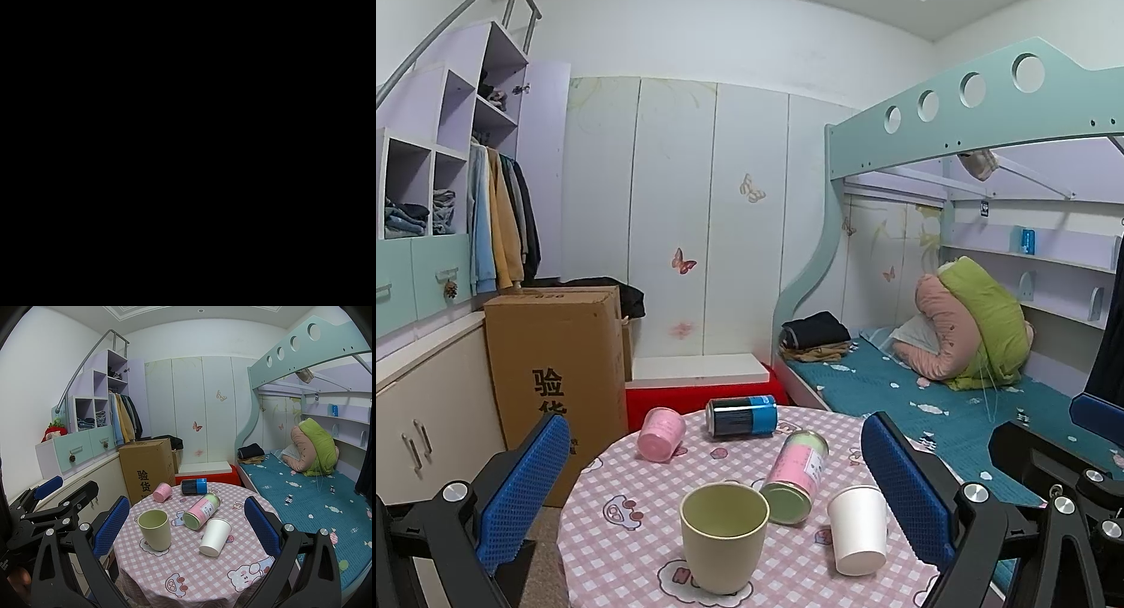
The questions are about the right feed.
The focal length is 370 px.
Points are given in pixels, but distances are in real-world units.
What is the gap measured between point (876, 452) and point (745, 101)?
1.98m

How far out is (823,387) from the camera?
1.49m

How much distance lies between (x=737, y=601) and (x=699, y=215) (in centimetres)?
170.8

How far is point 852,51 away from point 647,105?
52.48 inches

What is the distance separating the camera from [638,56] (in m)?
1.56

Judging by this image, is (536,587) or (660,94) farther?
(660,94)

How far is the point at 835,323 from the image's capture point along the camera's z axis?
184.9 centimetres

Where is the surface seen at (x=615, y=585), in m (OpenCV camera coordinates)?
(-0.127, 0.282, 0.271)

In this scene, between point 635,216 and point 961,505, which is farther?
point 635,216

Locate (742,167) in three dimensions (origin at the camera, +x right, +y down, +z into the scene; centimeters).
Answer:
(-2.8, -70.0, 180.6)

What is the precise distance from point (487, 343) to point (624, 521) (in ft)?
3.07

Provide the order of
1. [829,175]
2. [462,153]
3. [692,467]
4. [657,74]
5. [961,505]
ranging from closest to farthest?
[961,505] < [692,467] < [462,153] < [657,74] < [829,175]

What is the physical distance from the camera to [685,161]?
5.661 feet

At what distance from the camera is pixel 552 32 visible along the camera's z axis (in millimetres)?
1380

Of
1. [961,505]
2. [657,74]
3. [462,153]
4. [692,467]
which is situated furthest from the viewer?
[657,74]

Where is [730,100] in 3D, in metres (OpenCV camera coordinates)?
(-0.083, -1.066, 1.722)

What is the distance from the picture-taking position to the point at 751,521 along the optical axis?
1.014 feet

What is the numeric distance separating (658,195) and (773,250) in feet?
2.15

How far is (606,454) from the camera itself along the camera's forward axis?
0.51 meters

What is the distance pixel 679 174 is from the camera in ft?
5.67

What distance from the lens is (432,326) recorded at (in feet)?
2.62

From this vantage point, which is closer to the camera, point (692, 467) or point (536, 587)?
point (692, 467)

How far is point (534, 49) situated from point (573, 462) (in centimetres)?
203.7
